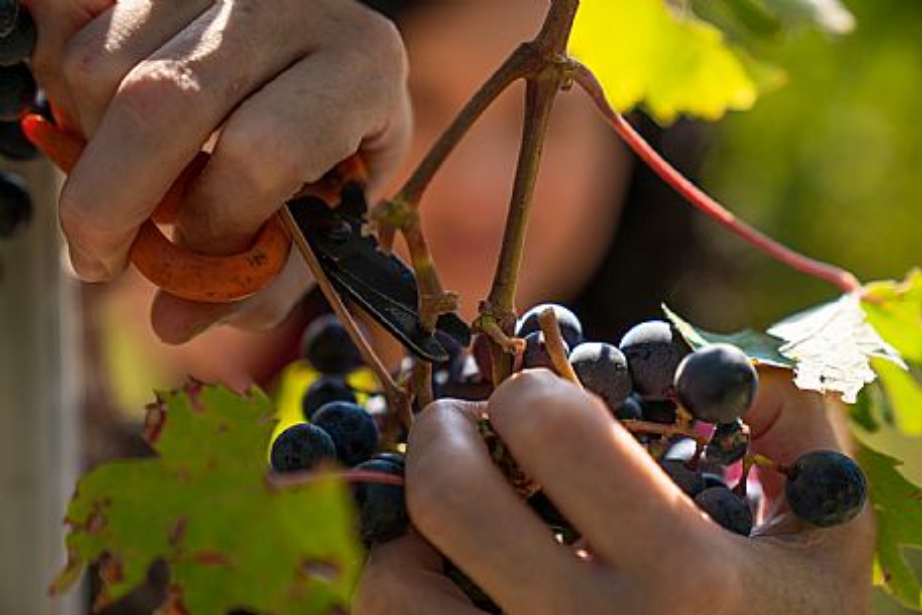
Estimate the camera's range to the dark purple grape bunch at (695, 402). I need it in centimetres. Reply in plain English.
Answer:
The dark purple grape bunch at (695, 402) is at a depth of 36.9cm.
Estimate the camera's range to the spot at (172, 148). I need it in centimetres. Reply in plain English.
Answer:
The spot at (172, 148) is at a depth of 37.4cm.
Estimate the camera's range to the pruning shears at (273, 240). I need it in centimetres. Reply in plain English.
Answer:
The pruning shears at (273, 240) is at a depth of 39.7cm.
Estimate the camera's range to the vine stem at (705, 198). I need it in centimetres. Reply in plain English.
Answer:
The vine stem at (705, 198) is at a depth of 41.7cm.
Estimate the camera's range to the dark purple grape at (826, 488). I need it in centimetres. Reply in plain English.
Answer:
The dark purple grape at (826, 488) is at a depth of 37.7cm.
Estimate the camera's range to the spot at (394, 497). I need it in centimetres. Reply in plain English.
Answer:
The spot at (394, 497) is at a depth of 36.8cm.
